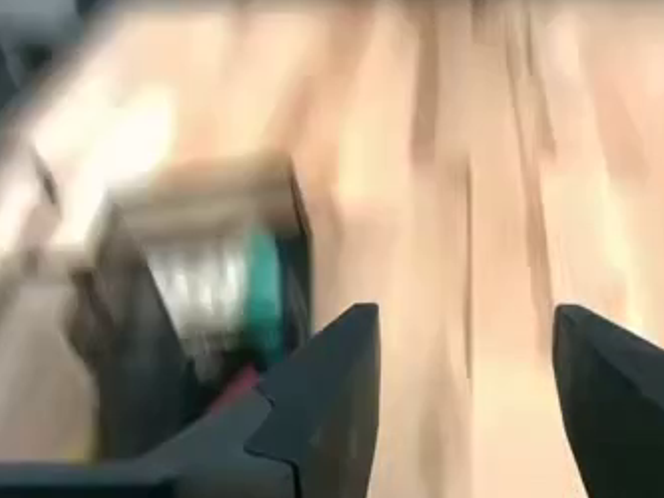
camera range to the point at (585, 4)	60.8 cm
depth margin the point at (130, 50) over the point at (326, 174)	16.7 cm
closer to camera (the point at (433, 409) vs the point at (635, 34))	the point at (433, 409)
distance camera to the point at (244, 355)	34.1 cm
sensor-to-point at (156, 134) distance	53.8 cm
